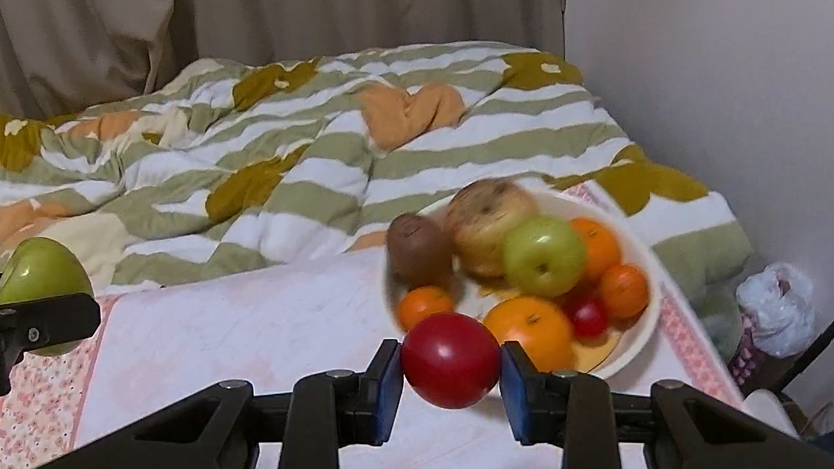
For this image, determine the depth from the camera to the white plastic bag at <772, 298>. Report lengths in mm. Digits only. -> 652
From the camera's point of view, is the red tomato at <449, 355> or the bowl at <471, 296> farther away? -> bowl
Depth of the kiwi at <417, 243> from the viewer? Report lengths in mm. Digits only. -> 319
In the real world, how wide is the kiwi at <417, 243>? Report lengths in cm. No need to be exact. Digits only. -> 4
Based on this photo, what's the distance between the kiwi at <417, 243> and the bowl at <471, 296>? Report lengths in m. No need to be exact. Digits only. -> 0.07
